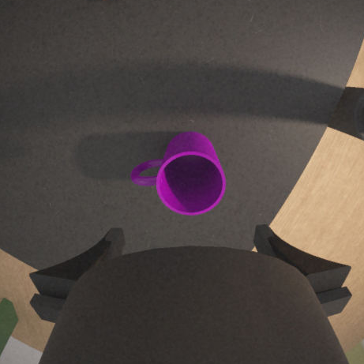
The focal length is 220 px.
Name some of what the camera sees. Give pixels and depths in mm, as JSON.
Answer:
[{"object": "mug", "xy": [186, 174], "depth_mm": 318}]

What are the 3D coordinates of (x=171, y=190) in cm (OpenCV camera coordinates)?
(-1.2, 1.0, 25.8)

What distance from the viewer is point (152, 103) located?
284mm

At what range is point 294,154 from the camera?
0.30 metres

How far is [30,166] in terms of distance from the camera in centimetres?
32.3

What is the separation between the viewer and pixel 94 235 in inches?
14.72

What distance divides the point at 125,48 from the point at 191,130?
14.6 centimetres

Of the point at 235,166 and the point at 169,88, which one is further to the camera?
the point at 235,166

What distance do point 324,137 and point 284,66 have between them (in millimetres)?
1098

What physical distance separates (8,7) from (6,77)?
0.13 m

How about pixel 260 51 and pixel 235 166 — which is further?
pixel 235 166

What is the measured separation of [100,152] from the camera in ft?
1.02

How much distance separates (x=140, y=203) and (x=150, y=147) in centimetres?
9.2

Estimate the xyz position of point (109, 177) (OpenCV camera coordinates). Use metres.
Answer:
(-0.111, -0.006, 0.328)

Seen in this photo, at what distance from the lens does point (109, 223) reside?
0.36 meters

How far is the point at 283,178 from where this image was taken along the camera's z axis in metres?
0.32

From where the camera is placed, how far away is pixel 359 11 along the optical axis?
199 mm

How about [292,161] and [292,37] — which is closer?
[292,37]
